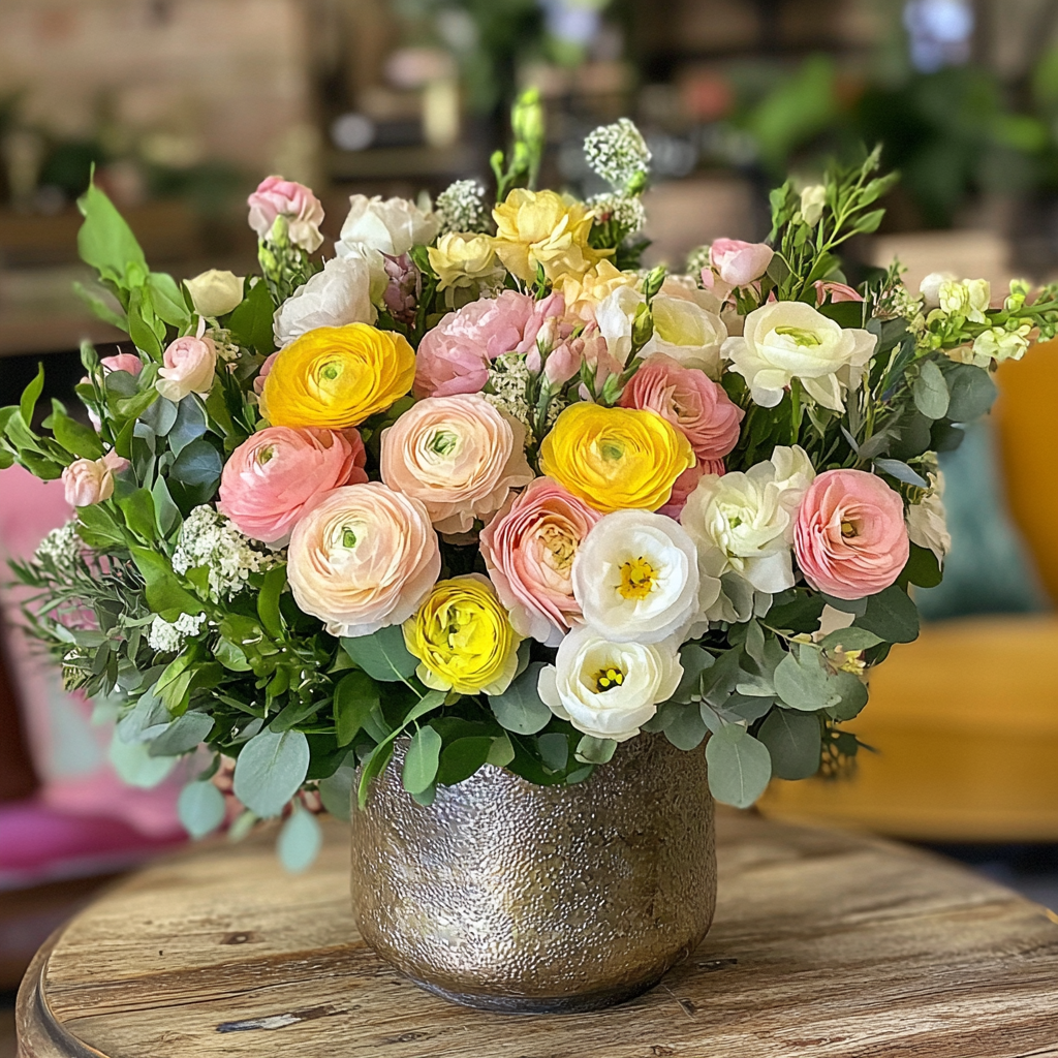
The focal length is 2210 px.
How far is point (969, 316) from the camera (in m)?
1.003
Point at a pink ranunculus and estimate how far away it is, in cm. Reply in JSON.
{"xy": [538, 558], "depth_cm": 94.7}
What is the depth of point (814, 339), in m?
0.969
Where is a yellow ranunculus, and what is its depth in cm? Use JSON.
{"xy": [615, 456], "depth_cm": 94.8}
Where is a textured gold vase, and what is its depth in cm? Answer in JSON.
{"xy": [539, 881], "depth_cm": 104.1}
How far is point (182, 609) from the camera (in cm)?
98.4
